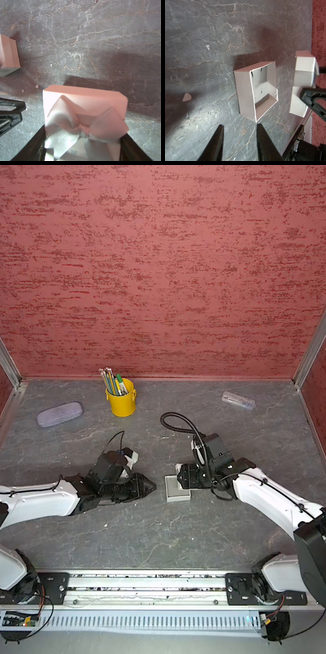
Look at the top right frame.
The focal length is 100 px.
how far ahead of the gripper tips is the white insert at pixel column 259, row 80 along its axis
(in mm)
93 millimetres
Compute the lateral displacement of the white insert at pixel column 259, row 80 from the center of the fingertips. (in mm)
Right: 35 millimetres
